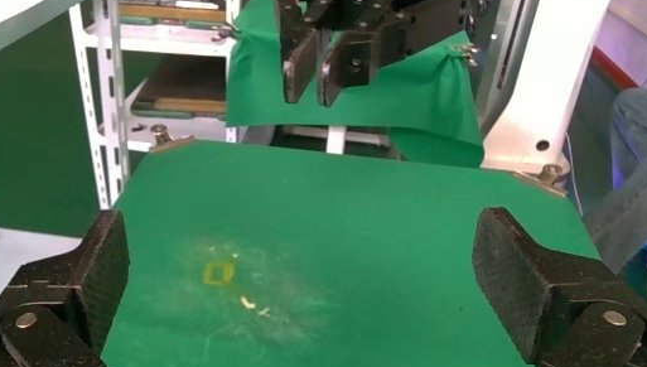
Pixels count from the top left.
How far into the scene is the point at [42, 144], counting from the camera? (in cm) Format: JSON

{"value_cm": 224.0}

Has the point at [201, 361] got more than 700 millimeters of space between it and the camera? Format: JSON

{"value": false}

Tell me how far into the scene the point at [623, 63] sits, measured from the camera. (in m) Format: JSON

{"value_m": 3.302}

